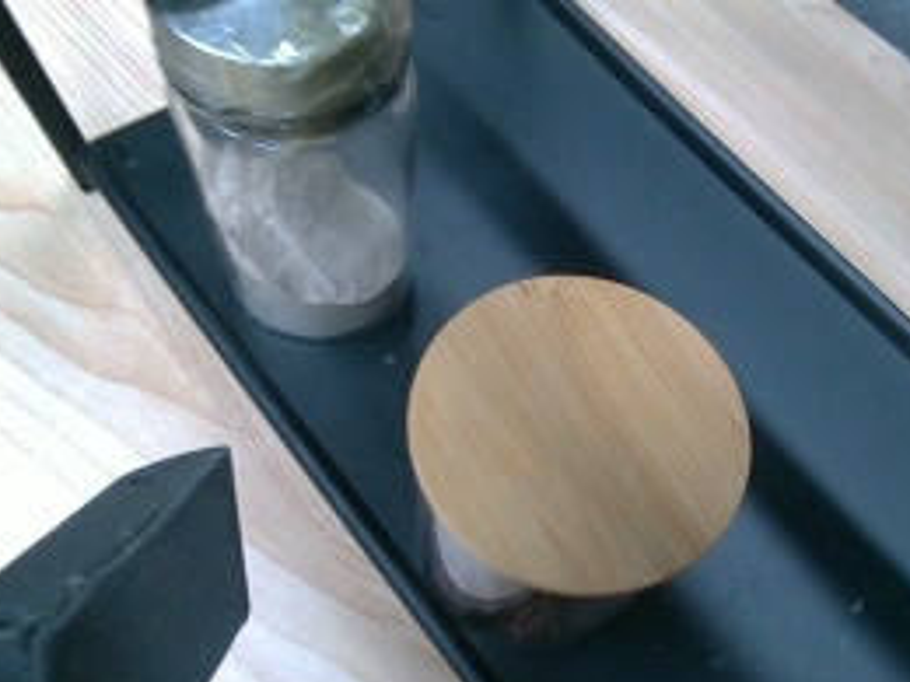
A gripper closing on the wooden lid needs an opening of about 7 centimeters.
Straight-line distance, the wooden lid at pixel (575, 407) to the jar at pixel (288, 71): 9 centimeters.
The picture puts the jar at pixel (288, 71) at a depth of 15 centimeters.
